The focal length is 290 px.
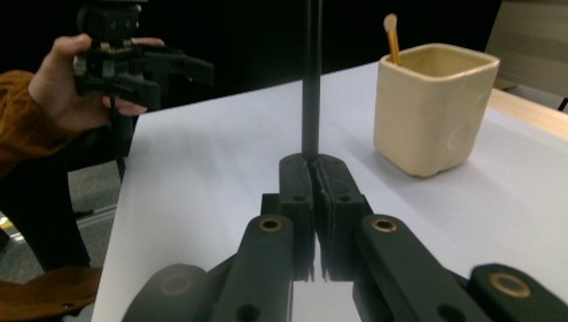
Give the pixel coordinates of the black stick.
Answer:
(311, 81)

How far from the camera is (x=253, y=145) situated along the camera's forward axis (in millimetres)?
394

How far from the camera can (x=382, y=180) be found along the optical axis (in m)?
0.308

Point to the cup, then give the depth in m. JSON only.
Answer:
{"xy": [432, 108], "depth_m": 0.249}

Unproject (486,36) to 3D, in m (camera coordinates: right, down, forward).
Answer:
(0.781, -0.472, 1.106)

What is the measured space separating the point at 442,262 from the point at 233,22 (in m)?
0.741

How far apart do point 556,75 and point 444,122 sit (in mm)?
1350

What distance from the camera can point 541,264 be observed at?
21.2cm

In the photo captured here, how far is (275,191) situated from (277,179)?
23 millimetres

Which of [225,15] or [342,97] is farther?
[225,15]

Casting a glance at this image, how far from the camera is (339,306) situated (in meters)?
0.205

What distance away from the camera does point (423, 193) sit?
0.931 feet

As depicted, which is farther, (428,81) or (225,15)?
(225,15)

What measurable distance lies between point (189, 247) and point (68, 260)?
13.20 inches

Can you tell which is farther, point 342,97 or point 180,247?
point 342,97

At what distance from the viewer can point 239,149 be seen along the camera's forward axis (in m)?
0.391

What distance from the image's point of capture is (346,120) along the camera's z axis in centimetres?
42.1

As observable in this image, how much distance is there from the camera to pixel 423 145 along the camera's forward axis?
0.273 m

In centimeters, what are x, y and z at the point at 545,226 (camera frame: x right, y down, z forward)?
(21.6, 5.4, 23.7)
